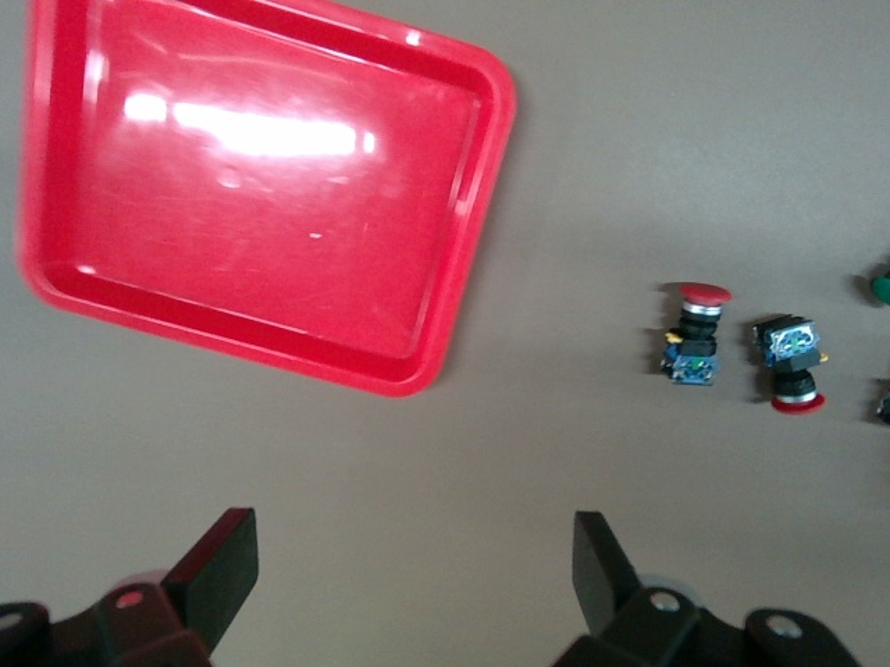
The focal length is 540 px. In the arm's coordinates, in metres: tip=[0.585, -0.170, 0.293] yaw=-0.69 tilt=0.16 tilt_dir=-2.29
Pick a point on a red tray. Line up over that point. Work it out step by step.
Red tray: at (260, 177)
Going straight down, the gripper lands at: (437, 338)
Gap right in the picture ≈ -0.134 m
Gap up in the picture ≈ 0.124 m
Picture right, in the arm's axes = (cos(yaw), sin(yaw)) = (cos(-0.69), sin(-0.69)) = (0.771, -0.637)
Picture up, in the arm's axes = (-sin(yaw), cos(yaw)) = (0.637, 0.771)
Move = gap right · picture right + gap up · picture up = -0.134 · (0.771, -0.637) + 0.124 · (0.637, 0.771) = (-0.024, 0.181) m
New position = tip + move = (0.585, -0.170) + (-0.024, 0.181) = (0.561, 0.011) m
Distance to move = √((-0.024)² + 0.181²) = 0.183 m
Lined up before moving (within 0.02 m)? 0.183 ≥ 0.02, so no
